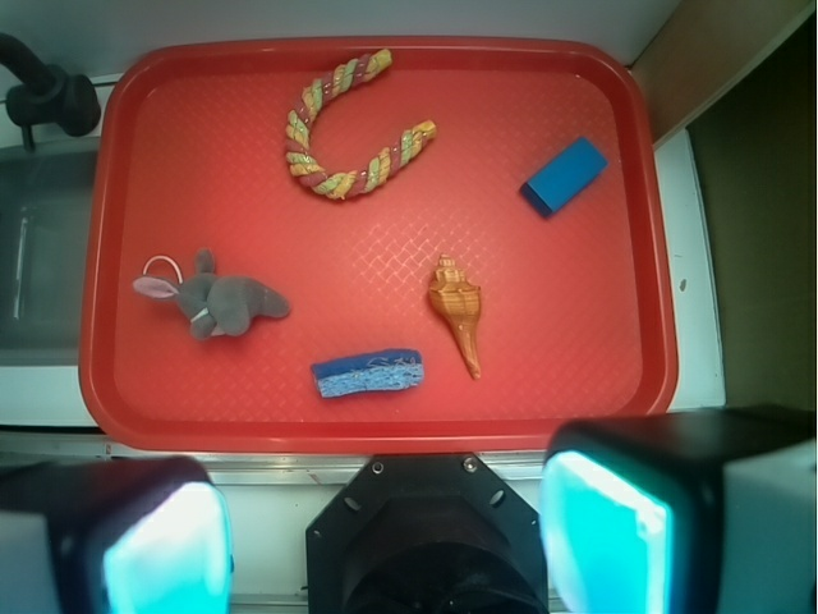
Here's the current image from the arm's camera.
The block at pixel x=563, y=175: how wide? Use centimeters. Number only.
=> 3.1
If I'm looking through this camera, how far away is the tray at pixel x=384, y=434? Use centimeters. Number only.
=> 27.9
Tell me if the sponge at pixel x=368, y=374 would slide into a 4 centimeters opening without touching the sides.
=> yes
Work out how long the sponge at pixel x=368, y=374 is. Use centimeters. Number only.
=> 7.2
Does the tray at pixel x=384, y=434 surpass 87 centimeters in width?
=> no
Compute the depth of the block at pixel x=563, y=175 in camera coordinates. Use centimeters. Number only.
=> 30.5
